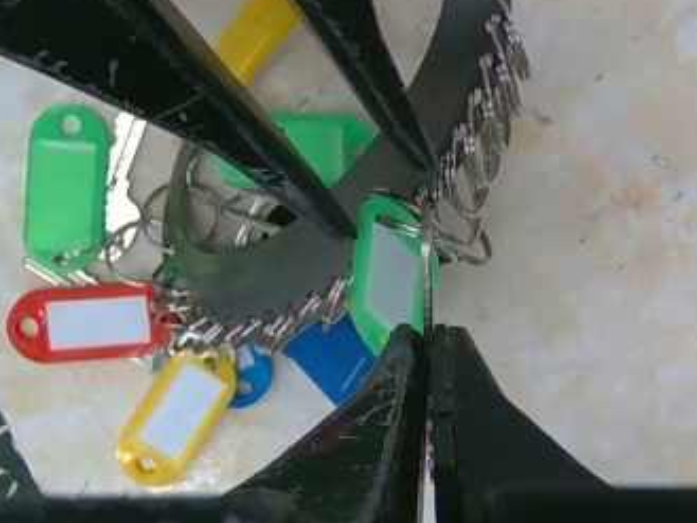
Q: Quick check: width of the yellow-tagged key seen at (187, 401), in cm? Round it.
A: That'd be about 2cm.
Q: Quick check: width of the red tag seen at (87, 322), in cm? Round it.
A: That'd be about 2cm.
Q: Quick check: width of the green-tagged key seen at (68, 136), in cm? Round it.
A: That'd be about 2cm.
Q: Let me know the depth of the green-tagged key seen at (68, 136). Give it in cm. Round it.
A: That's 24cm.
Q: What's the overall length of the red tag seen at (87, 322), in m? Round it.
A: Estimated 0.04m.
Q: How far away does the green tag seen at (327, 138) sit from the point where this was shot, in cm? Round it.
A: 25cm or so.
